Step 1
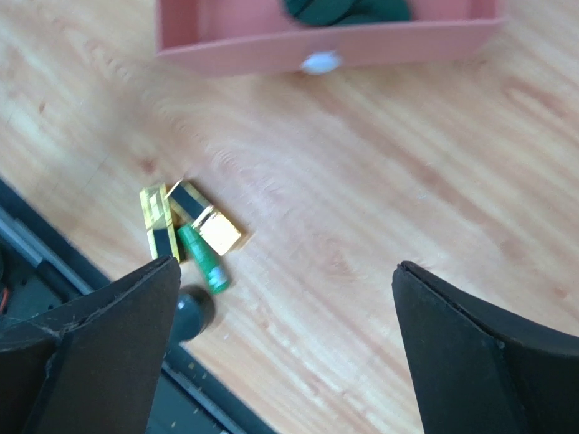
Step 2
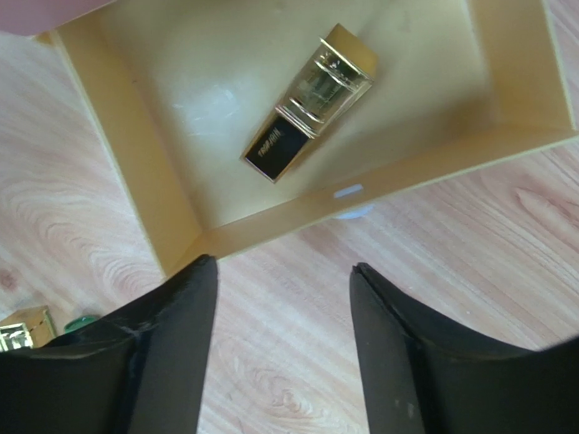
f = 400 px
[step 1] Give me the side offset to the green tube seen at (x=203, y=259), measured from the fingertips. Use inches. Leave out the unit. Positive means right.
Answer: -2.8
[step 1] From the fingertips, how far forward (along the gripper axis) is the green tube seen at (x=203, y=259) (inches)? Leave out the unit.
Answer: 4.8
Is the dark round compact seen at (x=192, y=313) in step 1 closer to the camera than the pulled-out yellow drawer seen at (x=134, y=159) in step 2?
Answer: no
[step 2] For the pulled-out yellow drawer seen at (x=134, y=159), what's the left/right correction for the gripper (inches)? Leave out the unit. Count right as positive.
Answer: -2.7
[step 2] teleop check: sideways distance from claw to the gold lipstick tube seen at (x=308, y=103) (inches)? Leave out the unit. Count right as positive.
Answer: 0.5
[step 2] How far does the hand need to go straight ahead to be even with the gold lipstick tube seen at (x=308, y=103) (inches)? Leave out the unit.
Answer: 3.2
